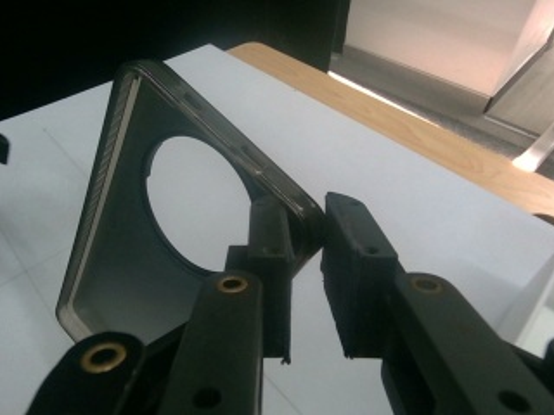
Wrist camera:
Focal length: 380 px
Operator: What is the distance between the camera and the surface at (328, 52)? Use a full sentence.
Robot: Along the camera's viewing axis, the surface at (328, 52) is 57.7 inches out.
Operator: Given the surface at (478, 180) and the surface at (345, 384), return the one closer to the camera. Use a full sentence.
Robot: Between the surface at (345, 384) and the surface at (478, 180), the nearer to the camera turns out to be the surface at (345, 384).
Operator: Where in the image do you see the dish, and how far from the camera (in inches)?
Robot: I can't see the dish here.
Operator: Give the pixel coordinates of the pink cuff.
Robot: I can't see the pink cuff here.
